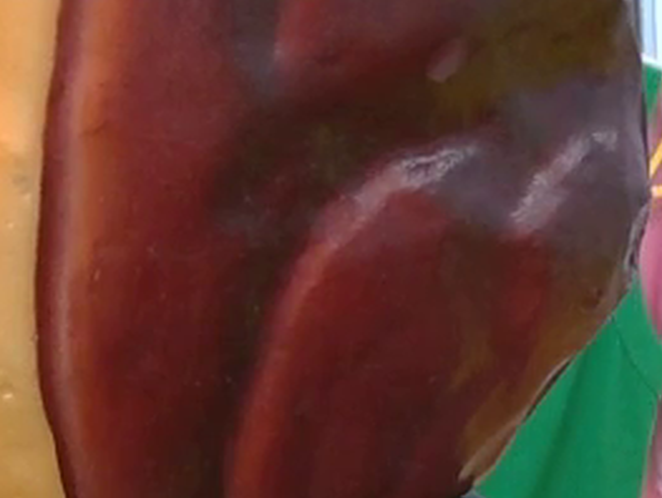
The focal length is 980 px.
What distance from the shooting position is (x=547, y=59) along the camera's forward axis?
0.112m

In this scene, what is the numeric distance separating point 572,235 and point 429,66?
0.025 m

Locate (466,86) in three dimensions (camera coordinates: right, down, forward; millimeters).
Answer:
(14, -17, 108)

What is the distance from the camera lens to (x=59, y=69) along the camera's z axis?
0.093 m

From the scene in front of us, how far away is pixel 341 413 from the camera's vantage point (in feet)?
0.359

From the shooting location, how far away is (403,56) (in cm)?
10.3

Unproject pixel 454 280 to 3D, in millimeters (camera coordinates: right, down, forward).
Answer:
(13, 4, 108)

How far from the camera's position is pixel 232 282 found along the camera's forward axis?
103 millimetres

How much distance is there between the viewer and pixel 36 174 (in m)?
0.095

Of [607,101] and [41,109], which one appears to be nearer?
[41,109]

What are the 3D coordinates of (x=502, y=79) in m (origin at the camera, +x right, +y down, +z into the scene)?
(0.018, -0.018, 0.110)

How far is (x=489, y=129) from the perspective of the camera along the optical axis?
0.362ft

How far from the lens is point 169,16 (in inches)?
3.70

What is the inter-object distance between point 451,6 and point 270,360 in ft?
0.135

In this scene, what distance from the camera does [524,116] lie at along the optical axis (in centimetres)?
11.2

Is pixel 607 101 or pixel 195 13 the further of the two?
pixel 607 101

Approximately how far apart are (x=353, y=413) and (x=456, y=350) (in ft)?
0.044
